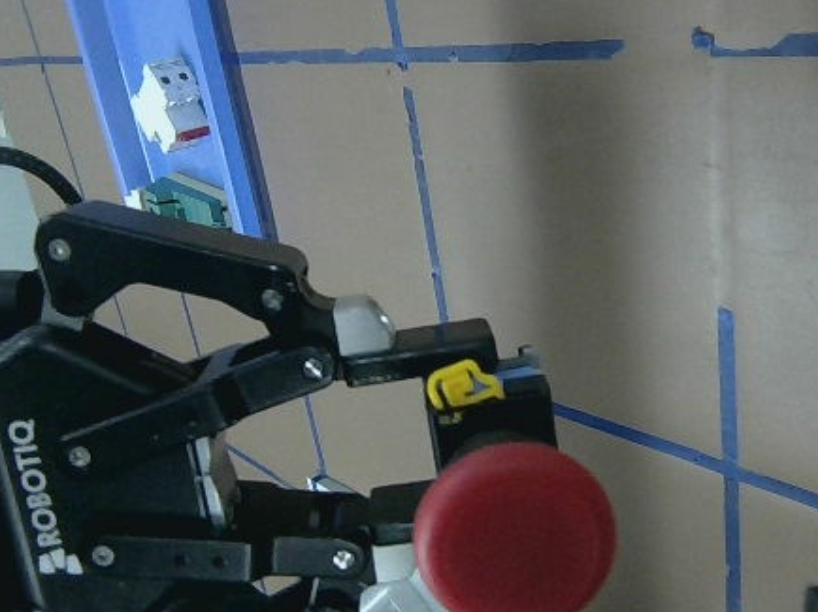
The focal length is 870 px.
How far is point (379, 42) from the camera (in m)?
0.59
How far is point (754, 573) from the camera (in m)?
0.52
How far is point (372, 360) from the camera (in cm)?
21.2
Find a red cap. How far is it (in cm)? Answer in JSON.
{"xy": [515, 522], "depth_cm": 16.5}
